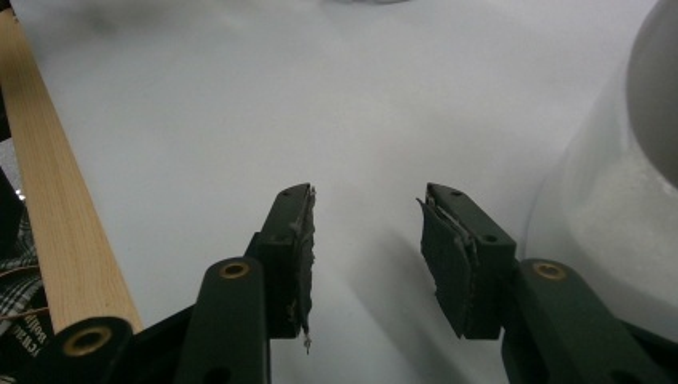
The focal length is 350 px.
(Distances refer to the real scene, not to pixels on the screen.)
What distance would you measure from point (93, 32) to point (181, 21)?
69mm

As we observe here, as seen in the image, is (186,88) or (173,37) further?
(173,37)

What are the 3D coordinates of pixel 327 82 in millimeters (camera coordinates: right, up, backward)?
(-6, 58, -185)

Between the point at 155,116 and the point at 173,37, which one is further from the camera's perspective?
the point at 173,37

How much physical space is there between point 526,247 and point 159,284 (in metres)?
0.135

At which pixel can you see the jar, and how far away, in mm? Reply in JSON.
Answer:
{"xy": [616, 199], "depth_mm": 70}

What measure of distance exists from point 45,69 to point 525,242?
30.3 centimetres

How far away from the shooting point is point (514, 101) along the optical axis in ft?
0.522

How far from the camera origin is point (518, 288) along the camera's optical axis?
0.066 meters

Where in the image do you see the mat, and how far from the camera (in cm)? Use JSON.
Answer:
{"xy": [275, 117], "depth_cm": 17.5}

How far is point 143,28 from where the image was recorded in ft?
0.798

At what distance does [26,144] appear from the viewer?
21.8cm

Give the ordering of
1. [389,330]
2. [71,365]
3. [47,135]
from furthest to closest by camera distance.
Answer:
[47,135] > [389,330] > [71,365]

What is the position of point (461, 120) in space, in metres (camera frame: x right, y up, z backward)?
(0.056, 0.032, -0.158)

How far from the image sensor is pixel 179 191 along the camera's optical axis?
15.8 centimetres

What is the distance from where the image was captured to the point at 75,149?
0.596 feet

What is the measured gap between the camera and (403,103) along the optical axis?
0.553 ft

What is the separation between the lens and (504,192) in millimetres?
134

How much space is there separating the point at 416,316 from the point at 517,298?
0.178ft
